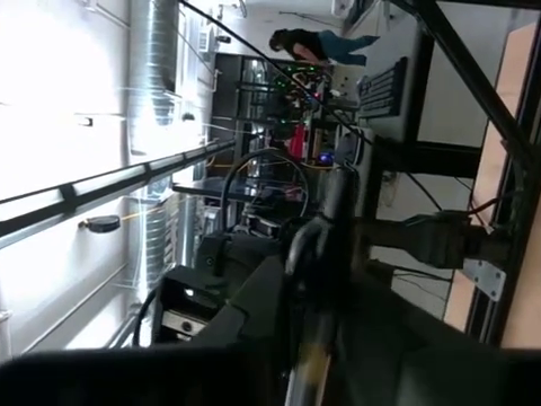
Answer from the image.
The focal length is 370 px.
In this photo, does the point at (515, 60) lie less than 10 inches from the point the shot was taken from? No.
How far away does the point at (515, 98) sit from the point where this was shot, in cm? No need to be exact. 58 centimetres.
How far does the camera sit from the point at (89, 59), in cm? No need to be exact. 346 centimetres.
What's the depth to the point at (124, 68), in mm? 4105 millimetres.
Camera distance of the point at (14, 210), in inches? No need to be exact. 70 inches.
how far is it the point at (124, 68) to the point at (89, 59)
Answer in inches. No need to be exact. 26 inches.
